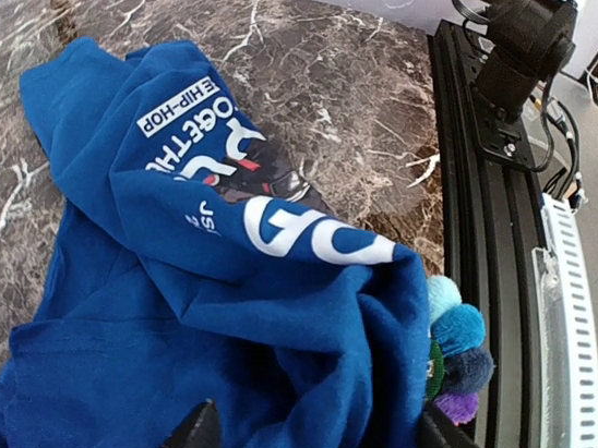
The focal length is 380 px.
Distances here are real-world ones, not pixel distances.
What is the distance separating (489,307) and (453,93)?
0.847 feet

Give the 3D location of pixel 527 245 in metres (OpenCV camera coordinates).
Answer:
(0.196, 0.019, 0.281)

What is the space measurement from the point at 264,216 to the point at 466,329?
8.1cm

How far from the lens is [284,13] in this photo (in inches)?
16.80

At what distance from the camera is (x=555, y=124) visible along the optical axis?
360 millimetres

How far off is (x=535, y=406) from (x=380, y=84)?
12.89 inches

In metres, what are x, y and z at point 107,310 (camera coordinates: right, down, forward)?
(-0.110, 0.049, 0.193)

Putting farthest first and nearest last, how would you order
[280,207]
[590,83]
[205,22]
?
[590,83] > [205,22] > [280,207]

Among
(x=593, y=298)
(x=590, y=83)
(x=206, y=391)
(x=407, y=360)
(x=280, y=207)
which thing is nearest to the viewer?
(x=407, y=360)

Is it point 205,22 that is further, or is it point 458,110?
point 205,22

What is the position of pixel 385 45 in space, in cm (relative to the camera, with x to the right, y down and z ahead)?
(10.7, -22.0, 41.7)

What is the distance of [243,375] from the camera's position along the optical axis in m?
0.168

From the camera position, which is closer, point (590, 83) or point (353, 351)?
point (353, 351)

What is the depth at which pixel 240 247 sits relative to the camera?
0.498 feet

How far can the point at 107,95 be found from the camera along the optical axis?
24.6cm

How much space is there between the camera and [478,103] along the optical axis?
0.365 metres

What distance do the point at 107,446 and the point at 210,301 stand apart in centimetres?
8.9

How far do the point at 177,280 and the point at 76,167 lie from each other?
10.7cm

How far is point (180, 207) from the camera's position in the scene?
157mm

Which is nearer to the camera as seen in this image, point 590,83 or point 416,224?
point 416,224

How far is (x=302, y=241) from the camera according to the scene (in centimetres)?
12.2

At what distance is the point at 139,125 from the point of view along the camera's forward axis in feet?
0.651

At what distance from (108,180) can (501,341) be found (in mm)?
284
